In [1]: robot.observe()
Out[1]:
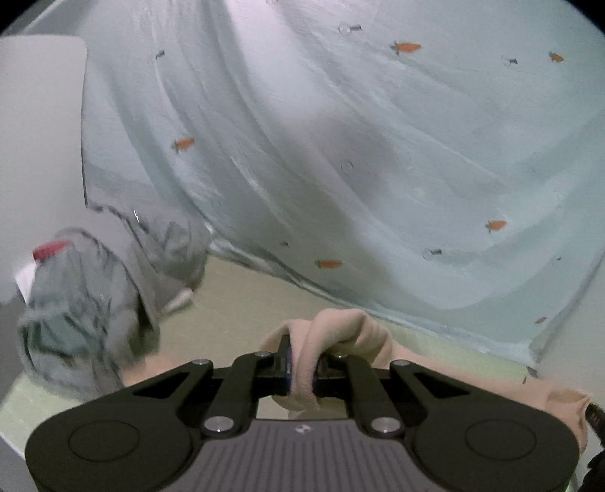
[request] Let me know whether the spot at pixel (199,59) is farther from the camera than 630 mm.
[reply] No.
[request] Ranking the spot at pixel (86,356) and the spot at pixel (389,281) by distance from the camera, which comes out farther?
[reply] The spot at pixel (389,281).
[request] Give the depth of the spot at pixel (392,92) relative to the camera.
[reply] Roughly 373 mm.
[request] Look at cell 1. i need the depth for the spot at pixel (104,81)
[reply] Roughly 437 mm.
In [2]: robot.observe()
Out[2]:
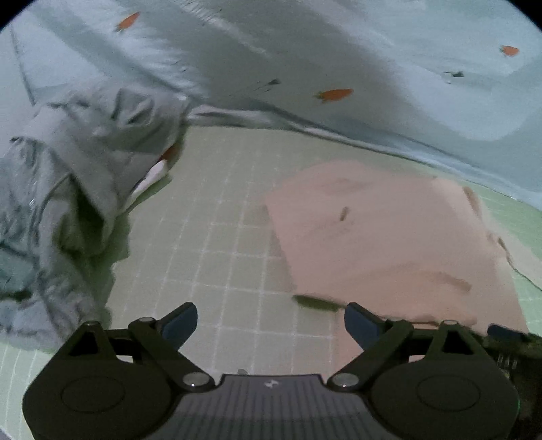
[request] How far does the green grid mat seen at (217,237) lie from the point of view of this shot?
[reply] Roughly 316 mm.
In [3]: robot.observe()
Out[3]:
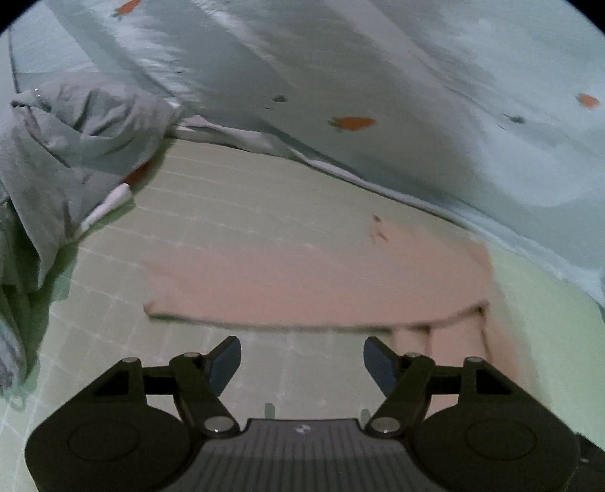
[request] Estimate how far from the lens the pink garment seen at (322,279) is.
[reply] Roughly 318 mm.
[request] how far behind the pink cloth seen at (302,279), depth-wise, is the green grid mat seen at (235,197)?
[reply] Roughly 67 mm.
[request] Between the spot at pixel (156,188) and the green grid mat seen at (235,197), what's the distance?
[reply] Roughly 124 mm.
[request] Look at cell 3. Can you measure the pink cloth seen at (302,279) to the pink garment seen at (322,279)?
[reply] Roughly 22 mm.
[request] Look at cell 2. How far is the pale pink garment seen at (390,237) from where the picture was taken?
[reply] Roughly 331 mm.
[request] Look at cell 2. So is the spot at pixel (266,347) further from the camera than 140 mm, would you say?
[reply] Yes.
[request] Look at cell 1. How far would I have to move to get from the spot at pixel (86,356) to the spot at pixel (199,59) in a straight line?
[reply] Roughly 569 mm.
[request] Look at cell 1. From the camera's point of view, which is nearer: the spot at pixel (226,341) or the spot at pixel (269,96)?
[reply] The spot at pixel (269,96).
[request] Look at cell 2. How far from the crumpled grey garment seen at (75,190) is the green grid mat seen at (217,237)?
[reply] Roughly 187 mm.
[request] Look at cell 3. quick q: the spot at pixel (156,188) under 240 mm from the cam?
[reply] No.
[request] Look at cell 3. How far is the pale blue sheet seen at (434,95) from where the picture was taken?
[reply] Roughly 311 mm.
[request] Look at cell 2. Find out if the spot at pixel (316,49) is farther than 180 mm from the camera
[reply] Yes.
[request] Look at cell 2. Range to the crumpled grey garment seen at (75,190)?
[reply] Roughly 212 mm.
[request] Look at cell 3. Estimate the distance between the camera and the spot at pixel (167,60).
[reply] Roughly 341 mm.
